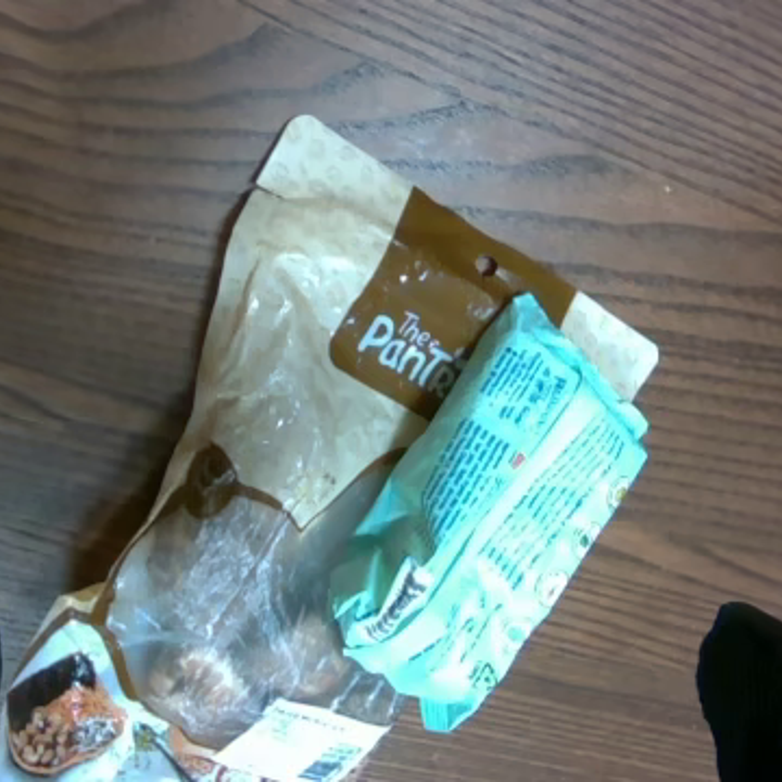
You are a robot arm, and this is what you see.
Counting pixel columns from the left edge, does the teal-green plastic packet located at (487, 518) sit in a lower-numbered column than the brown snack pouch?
No.
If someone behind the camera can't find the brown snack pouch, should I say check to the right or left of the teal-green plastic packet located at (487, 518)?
Left.
